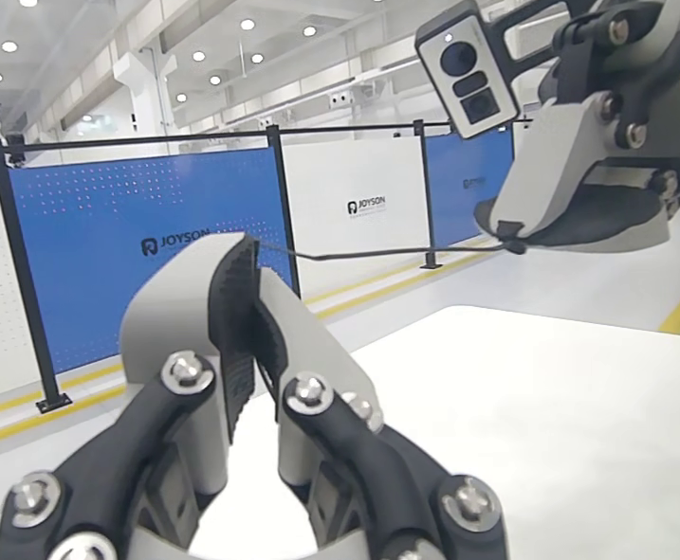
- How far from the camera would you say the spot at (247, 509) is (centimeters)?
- Somewhere near 36.0 cm.
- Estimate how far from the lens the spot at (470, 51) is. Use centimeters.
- 25.3 cm or so.
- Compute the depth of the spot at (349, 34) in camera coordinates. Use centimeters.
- The spot at (349, 34) sits about 575.1 cm away.
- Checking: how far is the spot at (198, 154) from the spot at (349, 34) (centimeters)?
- ~437.7 cm
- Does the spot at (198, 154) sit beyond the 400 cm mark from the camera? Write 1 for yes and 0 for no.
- 0
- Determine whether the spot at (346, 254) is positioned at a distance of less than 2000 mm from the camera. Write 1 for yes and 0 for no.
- 0
